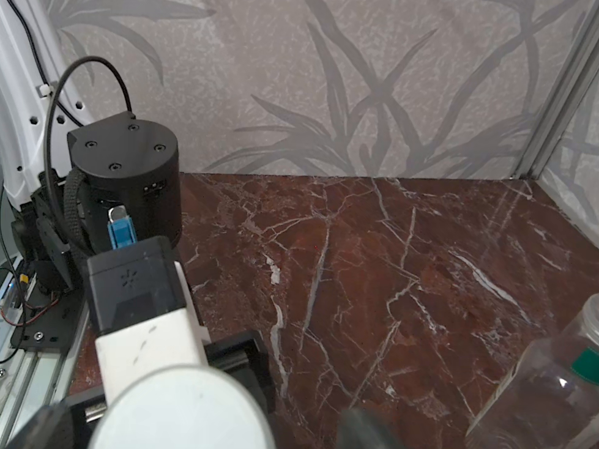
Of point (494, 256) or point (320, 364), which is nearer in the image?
point (320, 364)

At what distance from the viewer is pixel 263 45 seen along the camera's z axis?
670 millimetres

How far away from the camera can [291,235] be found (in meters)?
0.638

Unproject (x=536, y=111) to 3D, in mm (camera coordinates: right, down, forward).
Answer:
(392, -187, 818)

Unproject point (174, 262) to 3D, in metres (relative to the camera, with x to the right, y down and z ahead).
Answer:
(-0.043, 0.012, 0.137)

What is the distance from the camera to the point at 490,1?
0.685 meters

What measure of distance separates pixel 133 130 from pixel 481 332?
0.489m

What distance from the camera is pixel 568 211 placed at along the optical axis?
790mm

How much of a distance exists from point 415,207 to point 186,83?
429 millimetres

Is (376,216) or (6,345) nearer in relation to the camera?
(6,345)

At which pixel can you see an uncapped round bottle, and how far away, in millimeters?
(561,402), 373 millimeters

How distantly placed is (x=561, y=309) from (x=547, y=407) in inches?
10.80

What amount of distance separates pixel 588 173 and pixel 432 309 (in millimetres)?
385

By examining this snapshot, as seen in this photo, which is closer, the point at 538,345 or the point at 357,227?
the point at 538,345

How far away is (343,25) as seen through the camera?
0.672 m

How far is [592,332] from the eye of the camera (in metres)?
0.344

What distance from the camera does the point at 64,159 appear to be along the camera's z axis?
267mm

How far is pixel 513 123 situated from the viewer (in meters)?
0.827
